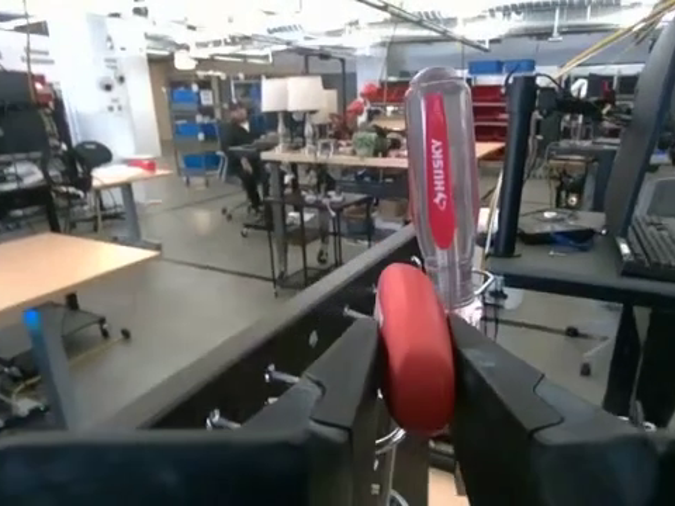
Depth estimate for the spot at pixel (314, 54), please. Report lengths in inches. 205 in
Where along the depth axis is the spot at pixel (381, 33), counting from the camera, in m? 5.12 m
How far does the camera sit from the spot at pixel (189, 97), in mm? 5461 mm
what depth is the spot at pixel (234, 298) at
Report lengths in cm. 329 cm
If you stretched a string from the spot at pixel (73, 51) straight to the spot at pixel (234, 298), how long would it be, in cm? 335 cm
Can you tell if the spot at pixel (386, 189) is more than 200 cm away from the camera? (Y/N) Y
